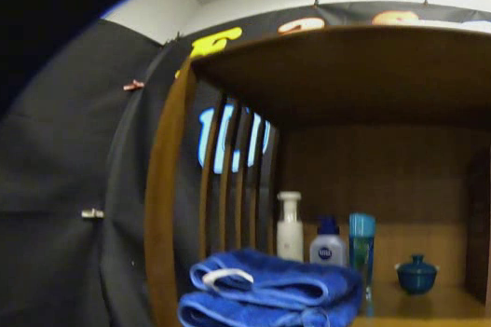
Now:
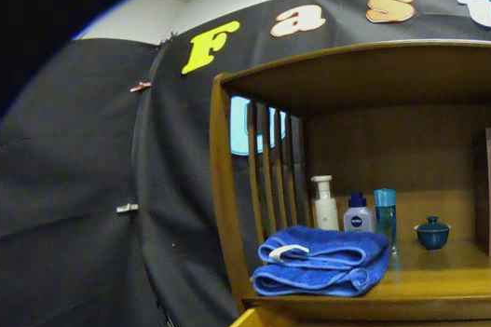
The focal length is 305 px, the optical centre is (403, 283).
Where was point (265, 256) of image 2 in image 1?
[198, 280]
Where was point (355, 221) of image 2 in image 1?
[323, 252]
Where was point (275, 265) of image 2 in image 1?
[207, 294]
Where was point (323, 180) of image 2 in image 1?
[291, 198]
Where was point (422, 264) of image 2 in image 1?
[401, 311]
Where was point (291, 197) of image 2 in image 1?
[251, 220]
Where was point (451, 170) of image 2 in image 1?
[442, 203]
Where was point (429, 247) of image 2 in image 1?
[411, 291]
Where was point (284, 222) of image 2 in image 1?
[237, 246]
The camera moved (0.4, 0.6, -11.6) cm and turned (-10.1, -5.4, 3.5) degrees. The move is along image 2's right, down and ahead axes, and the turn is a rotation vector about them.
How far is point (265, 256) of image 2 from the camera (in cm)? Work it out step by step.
In image 1: (198, 280)
Lens distortion: too large to triangulate
Estimated depth ≈ 40.8 cm
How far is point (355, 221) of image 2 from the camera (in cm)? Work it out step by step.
In image 1: (323, 252)
Lens distortion: too large to triangulate
Estimated depth ≈ 59.1 cm
